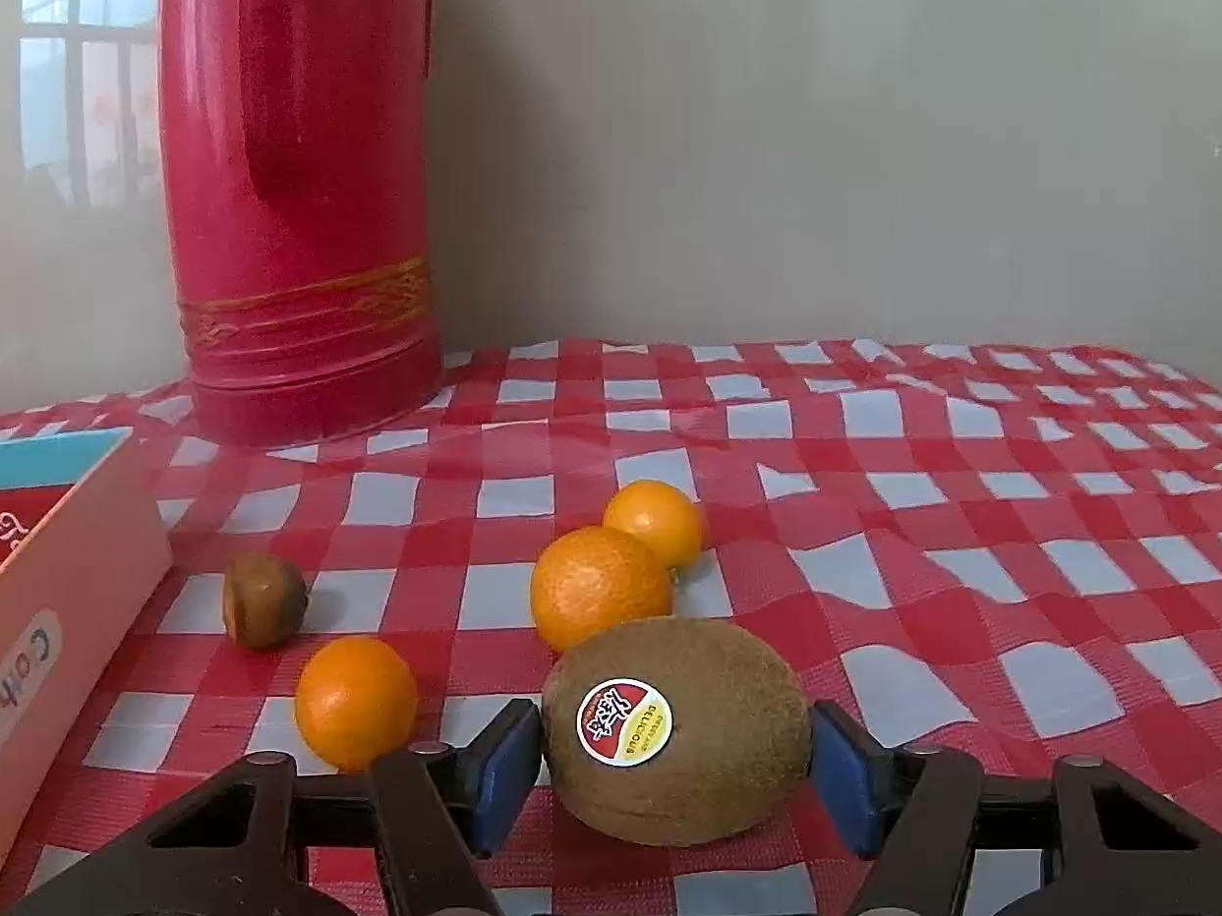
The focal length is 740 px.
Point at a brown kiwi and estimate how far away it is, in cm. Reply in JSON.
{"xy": [732, 761], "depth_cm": 12.6}
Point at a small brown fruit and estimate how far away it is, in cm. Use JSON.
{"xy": [262, 588], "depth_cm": 19.0}
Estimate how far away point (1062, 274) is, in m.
0.479
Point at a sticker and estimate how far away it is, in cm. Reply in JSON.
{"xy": [623, 716], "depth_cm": 12.9}
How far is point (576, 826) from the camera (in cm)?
15.6
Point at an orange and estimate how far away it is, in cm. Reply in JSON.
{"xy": [596, 579], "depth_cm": 18.6}
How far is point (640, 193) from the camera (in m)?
0.424
